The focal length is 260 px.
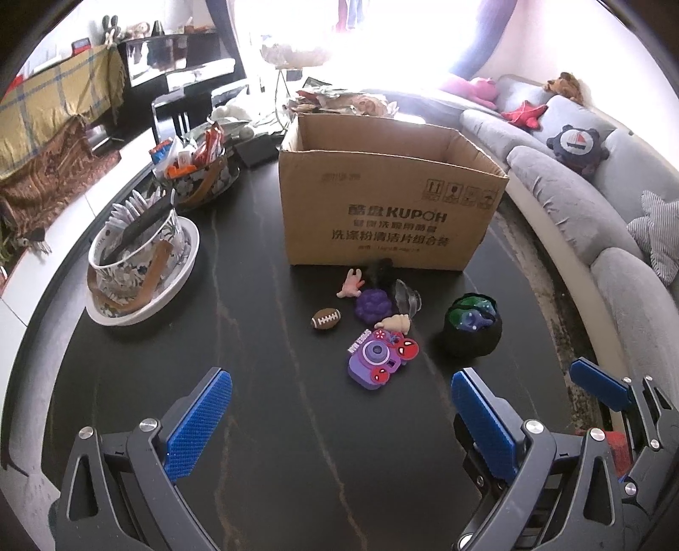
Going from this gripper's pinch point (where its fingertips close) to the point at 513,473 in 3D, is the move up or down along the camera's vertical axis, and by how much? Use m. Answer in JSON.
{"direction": "down", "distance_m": 0.020}

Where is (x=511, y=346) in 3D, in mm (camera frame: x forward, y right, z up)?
(265, 208, -62)

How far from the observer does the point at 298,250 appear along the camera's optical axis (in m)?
0.300

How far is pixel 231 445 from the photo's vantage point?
0.195 meters

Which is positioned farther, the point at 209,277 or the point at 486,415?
the point at 209,277

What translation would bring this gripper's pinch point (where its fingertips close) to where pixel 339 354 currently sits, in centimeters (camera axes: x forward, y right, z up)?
(12.5, -0.1, -2.4)

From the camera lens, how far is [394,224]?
0.884 feet

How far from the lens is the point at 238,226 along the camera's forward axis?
0.374 meters

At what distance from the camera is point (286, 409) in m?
0.220

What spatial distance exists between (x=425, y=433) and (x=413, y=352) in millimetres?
80

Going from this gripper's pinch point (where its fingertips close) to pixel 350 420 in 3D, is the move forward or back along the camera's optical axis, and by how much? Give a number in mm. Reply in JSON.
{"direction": "forward", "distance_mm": 86}

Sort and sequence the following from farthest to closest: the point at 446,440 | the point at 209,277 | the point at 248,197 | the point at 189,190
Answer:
the point at 248,197, the point at 189,190, the point at 209,277, the point at 446,440

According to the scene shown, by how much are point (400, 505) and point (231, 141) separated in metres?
0.718

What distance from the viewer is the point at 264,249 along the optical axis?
34.4cm

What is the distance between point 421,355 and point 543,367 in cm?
17.2

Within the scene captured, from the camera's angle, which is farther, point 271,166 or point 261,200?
point 271,166

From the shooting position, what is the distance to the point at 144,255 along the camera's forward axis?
24.6cm

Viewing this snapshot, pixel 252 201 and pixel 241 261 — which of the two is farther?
pixel 252 201

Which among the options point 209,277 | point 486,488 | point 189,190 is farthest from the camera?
point 189,190

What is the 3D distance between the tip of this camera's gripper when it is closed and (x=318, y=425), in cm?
11.7

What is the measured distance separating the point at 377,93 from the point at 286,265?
5.889 ft

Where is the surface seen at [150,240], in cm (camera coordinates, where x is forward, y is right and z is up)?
(24.5, -22.3, 6.5)

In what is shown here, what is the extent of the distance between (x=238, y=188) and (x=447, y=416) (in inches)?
19.50

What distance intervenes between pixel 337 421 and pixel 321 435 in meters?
0.019

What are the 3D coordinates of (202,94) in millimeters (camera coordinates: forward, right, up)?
(1331, -1034, 1514)

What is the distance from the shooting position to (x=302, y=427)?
211 millimetres

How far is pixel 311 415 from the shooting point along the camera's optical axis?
218 millimetres
